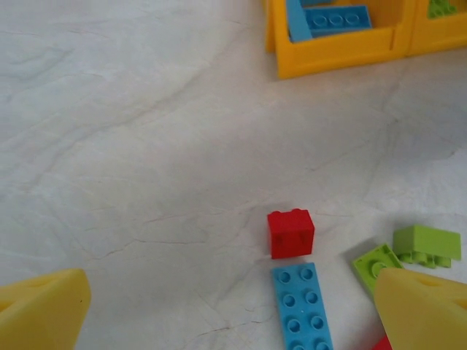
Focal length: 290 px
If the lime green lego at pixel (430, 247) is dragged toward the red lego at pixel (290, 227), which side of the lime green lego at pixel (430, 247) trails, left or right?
right
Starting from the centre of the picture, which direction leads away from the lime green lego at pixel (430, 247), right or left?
left
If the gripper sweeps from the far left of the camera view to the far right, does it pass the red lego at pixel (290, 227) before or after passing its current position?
after
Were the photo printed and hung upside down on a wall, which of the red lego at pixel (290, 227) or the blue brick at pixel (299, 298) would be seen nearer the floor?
the red lego
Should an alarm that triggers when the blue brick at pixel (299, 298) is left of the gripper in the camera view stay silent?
yes
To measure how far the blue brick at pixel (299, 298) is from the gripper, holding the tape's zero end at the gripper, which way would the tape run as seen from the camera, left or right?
right
